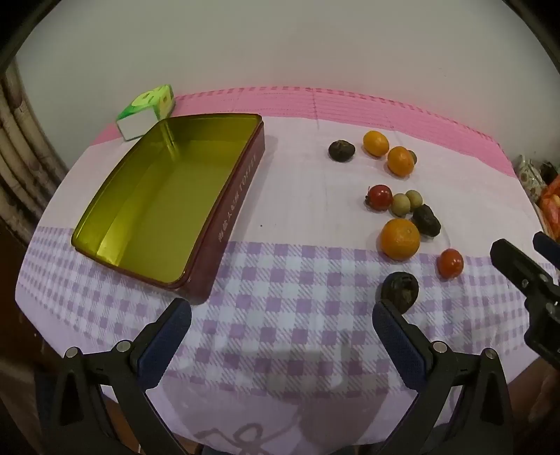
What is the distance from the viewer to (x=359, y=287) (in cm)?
18.2

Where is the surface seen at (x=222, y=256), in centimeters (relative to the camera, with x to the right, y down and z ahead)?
(-5.6, 1.8, 20.0)

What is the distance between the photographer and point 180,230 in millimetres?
215

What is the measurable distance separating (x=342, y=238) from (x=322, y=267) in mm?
38

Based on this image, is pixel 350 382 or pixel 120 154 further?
pixel 120 154

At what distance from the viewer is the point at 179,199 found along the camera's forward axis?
23.8 cm

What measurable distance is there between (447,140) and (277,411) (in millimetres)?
534

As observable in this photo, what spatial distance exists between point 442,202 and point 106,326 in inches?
17.29

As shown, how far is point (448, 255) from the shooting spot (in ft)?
0.560

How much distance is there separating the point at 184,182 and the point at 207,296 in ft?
0.509

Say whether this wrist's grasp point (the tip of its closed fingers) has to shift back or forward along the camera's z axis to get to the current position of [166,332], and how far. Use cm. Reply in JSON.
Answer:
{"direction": "back", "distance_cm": 5.3}

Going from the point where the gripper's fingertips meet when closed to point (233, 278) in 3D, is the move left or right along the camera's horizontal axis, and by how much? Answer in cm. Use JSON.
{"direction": "left", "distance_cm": 4.2}

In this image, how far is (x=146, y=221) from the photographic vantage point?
22.2 centimetres

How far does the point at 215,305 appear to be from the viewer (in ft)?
0.575

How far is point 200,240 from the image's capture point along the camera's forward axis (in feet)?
0.501

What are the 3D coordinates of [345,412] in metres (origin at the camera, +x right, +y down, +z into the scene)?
(0.051, 0.140, 0.124)

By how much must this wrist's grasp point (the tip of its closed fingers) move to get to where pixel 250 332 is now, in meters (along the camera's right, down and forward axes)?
(-0.025, 0.044, 0.032)

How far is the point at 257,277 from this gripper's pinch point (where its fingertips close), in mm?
61

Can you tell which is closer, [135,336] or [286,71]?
[135,336]

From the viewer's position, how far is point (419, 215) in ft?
0.639

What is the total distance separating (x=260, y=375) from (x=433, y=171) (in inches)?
14.05

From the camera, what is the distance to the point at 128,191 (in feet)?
0.798

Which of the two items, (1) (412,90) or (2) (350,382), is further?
(1) (412,90)

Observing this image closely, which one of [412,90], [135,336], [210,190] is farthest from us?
[412,90]

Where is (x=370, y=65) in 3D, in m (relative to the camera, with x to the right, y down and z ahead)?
(0.197, -0.377, 0.331)

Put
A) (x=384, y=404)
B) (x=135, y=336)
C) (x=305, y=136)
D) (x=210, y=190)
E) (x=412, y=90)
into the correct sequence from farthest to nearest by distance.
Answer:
(x=412, y=90), (x=305, y=136), (x=210, y=190), (x=135, y=336), (x=384, y=404)

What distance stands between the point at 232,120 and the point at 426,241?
29.0 cm
